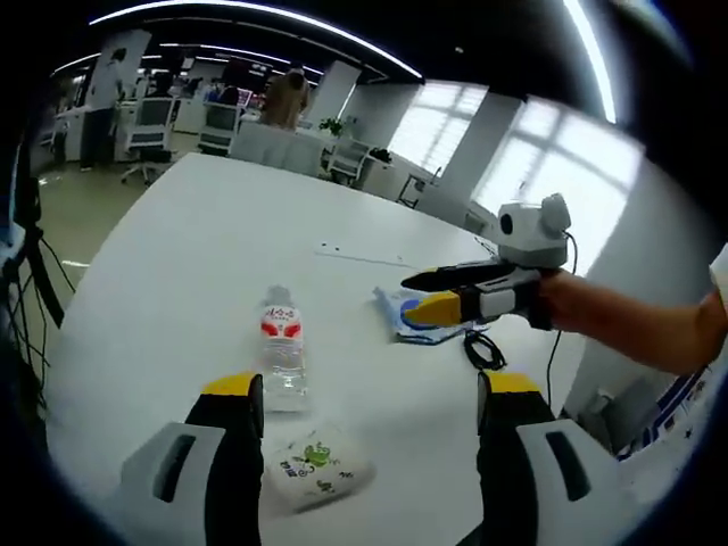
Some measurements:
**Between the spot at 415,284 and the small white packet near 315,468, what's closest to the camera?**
The small white packet near 315,468.

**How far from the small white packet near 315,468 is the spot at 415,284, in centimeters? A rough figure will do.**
22 centimeters.

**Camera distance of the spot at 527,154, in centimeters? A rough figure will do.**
213 centimeters.

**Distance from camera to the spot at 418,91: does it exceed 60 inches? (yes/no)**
Yes.

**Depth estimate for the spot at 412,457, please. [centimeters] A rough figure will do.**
22 centimeters.

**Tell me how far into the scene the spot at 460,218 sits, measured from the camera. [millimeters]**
1843 millimeters.

